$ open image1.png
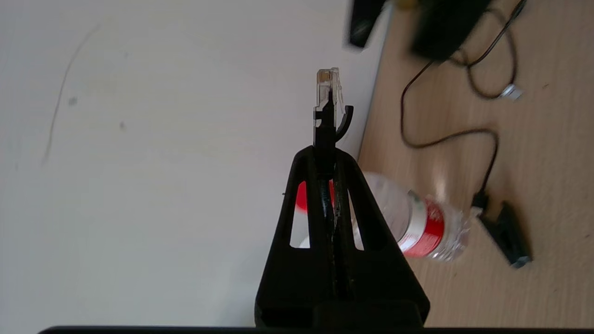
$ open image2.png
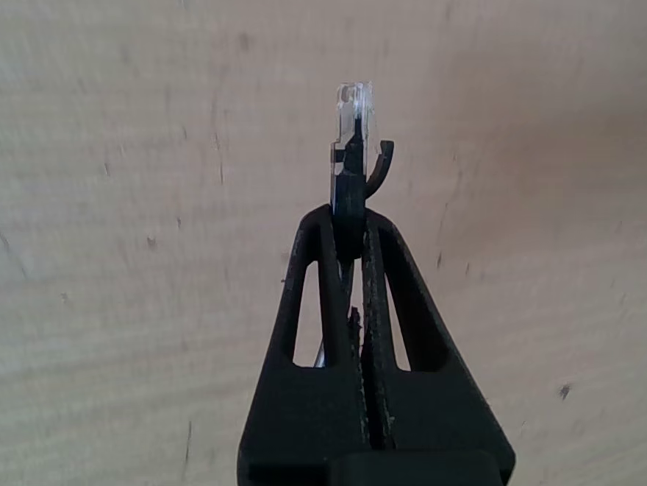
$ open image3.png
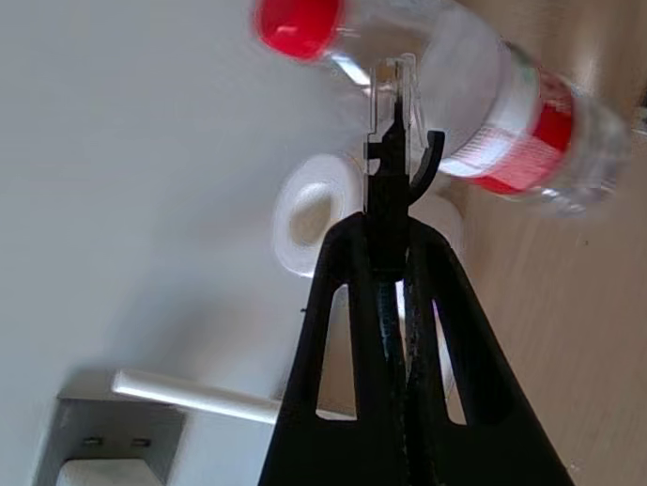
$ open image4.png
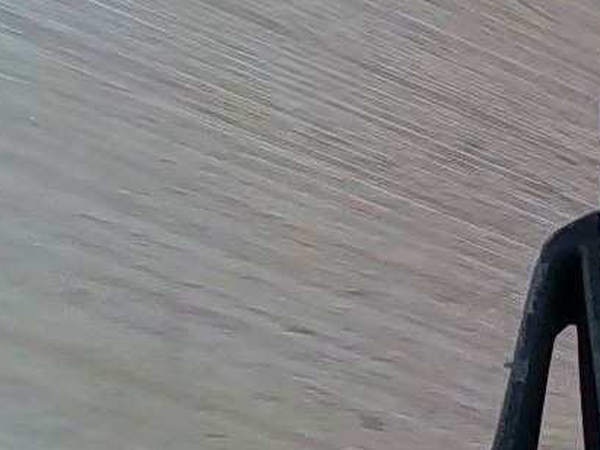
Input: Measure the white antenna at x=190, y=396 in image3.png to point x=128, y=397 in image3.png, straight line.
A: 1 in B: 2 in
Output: B
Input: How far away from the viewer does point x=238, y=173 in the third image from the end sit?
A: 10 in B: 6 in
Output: B
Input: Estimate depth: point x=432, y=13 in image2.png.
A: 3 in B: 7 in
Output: B
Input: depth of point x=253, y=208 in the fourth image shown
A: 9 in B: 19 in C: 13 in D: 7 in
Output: D
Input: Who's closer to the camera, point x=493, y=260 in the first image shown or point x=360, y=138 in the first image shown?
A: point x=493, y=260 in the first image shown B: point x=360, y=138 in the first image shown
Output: A
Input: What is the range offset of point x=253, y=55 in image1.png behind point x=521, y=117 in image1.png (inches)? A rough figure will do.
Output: 3 in
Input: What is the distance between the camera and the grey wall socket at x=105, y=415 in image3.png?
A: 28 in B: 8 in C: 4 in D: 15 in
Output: D
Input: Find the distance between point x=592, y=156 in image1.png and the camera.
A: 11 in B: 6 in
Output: A
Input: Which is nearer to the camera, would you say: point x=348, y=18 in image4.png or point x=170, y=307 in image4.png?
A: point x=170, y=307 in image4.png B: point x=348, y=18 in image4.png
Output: B
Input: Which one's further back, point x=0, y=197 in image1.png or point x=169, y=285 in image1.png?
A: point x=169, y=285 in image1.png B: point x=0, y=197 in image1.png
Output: A
